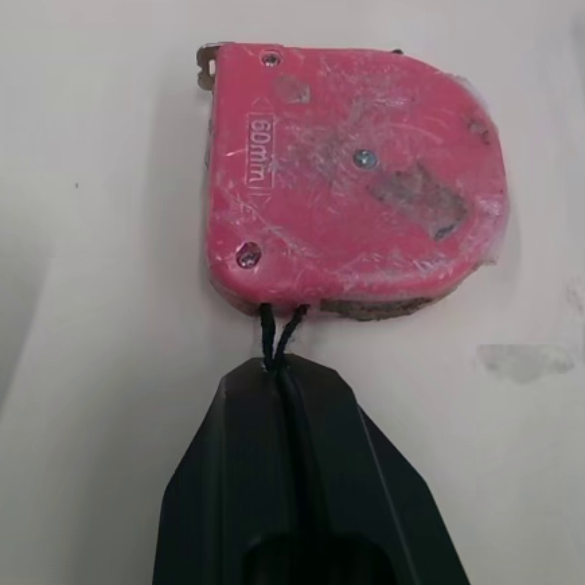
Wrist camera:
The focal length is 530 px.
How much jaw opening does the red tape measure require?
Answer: 6.1 cm.
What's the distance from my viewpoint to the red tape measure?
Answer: 10.6 cm.
